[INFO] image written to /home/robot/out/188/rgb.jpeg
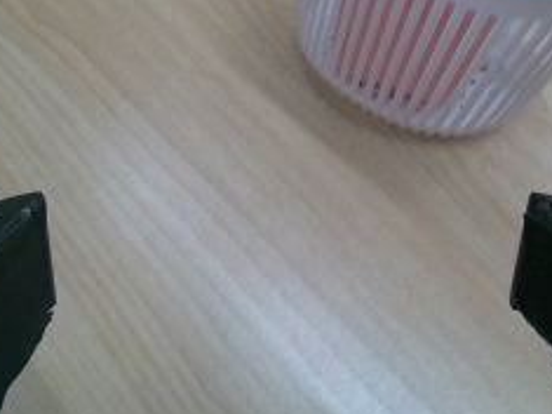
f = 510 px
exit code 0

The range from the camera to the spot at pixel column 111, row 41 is 11 inches.
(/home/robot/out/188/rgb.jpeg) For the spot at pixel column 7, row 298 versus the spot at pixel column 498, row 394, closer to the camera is the spot at pixel column 7, row 298.
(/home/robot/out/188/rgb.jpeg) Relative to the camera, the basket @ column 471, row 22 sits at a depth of 7 inches.
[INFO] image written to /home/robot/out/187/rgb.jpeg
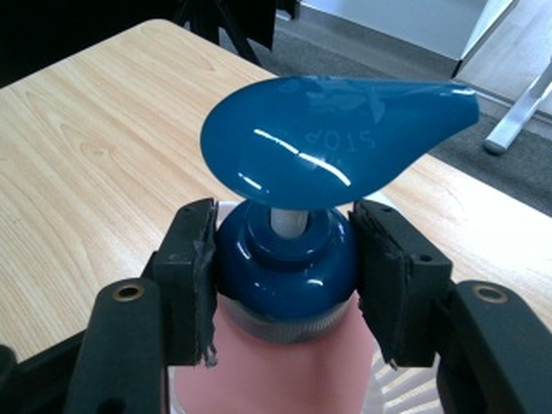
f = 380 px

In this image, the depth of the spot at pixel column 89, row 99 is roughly 15 inches.
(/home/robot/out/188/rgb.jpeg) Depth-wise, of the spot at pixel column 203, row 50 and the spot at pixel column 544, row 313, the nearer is the spot at pixel column 544, row 313.
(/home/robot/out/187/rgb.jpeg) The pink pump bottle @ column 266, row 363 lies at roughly 4 inches from the camera.
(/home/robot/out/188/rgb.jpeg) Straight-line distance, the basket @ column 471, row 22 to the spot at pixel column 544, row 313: 5 inches.
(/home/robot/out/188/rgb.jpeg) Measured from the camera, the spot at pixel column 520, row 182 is 9 inches away.
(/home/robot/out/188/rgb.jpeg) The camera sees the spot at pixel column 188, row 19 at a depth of 11 inches.
